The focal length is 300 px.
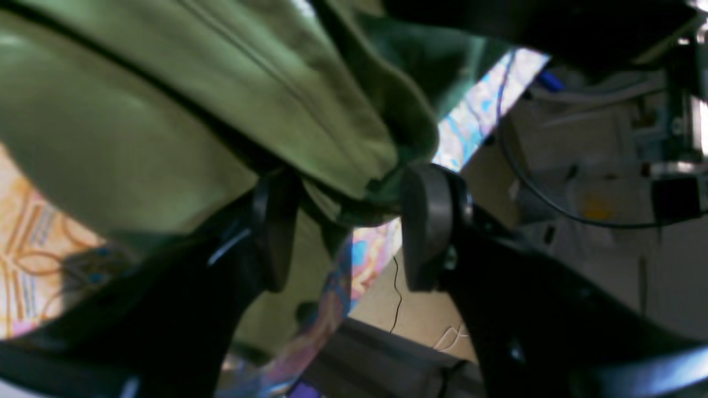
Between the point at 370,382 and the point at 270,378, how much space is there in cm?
12.1

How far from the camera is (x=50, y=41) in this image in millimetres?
84

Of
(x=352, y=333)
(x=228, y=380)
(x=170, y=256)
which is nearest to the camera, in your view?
(x=170, y=256)

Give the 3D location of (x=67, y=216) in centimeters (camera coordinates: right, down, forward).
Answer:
(-9.1, 0.5, 9.2)

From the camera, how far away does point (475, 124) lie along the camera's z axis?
0.883 ft

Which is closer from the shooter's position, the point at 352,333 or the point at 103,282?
the point at 103,282

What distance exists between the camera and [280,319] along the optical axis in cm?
13.0

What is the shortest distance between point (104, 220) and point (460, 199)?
0.357ft

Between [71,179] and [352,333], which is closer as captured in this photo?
[71,179]

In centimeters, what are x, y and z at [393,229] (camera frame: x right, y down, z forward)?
(2.0, 1.7, 18.2)

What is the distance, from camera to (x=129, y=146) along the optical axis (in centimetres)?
9.6

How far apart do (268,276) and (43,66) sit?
0.088 m

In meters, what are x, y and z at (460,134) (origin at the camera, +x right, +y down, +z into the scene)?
(0.084, -0.057, 0.252)

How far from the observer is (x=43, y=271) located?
0.295 feet

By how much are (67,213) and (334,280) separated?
0.101m

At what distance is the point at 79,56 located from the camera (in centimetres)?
8.8

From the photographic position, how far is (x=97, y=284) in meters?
0.097

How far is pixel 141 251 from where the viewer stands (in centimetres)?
9.7

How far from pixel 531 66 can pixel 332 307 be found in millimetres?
391

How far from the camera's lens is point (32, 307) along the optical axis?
88mm

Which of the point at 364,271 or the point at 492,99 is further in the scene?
the point at 492,99

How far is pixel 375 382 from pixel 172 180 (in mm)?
200

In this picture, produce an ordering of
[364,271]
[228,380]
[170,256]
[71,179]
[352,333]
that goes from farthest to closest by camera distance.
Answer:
[352,333] > [364,271] > [228,380] > [71,179] > [170,256]
